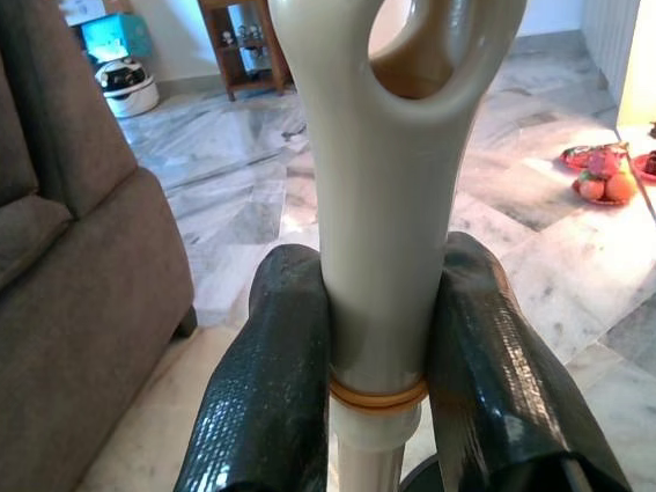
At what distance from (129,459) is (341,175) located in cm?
106.8

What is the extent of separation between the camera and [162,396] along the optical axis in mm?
1068

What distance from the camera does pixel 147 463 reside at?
938 mm

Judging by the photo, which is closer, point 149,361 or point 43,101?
point 43,101

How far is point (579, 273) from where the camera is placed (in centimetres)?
113.5

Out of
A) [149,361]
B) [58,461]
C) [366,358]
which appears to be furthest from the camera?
[149,361]

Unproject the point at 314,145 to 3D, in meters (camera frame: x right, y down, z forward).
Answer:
(-0.002, -0.015, 0.068)

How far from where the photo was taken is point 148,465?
3.068ft

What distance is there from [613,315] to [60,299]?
1.10 m

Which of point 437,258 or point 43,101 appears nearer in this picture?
point 437,258

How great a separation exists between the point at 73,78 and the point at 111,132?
108 mm

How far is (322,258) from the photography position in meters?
0.08

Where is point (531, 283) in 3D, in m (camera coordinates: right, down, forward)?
(0.499, 0.090, 1.139)

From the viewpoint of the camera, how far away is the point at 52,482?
79.4 centimetres

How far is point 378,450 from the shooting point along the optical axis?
0.360 ft

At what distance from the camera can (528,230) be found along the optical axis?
1.29m

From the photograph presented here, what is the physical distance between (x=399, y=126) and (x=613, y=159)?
1500mm

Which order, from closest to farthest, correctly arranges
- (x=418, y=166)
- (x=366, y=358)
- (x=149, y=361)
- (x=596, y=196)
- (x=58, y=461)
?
1. (x=418, y=166)
2. (x=366, y=358)
3. (x=58, y=461)
4. (x=149, y=361)
5. (x=596, y=196)

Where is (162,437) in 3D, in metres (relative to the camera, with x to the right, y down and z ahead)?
(-0.340, 0.393, 0.982)

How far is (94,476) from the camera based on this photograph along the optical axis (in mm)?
935

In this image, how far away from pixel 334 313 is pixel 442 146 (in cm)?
3.4

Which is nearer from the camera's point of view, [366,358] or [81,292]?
[366,358]

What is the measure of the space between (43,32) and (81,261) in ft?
1.29
